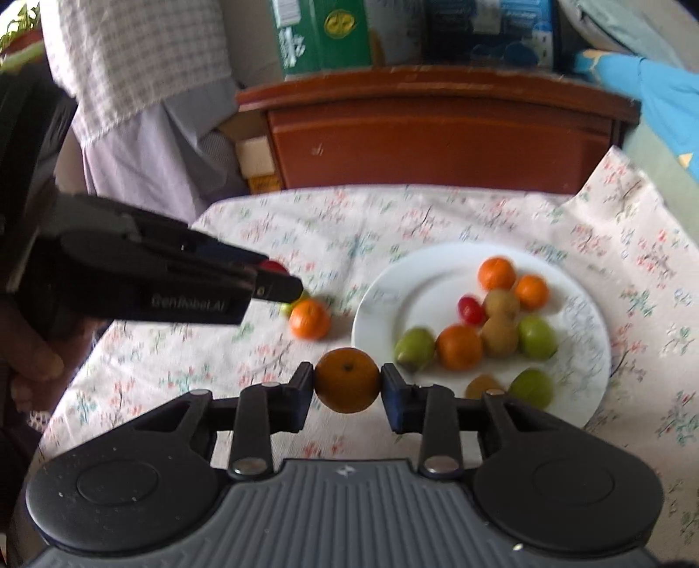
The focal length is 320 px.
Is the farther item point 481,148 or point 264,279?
point 481,148

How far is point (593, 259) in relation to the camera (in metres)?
0.266

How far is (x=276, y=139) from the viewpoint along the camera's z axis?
0.387 metres

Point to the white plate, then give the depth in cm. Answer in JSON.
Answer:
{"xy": [385, 297], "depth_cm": 26.3}

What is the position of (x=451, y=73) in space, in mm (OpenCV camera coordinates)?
(107, -222, 260)

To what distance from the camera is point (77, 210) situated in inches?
4.12

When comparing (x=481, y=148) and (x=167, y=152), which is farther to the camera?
(x=167, y=152)

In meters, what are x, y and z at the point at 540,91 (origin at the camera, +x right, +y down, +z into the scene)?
(0.200, -0.207, 0.241)

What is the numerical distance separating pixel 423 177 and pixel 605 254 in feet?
0.777

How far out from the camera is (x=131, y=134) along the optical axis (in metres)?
0.449

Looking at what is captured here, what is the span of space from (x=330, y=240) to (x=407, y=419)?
0.912ft

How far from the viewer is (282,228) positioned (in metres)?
0.392

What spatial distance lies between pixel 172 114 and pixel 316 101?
315 mm

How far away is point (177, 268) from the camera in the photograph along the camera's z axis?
11.9 cm

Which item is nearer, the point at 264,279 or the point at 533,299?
the point at 264,279

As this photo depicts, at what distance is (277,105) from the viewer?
0.336m

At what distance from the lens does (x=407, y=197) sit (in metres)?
0.380

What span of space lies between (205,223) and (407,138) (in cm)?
29.9

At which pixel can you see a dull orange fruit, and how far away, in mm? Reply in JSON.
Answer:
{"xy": [347, 379], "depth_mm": 129}
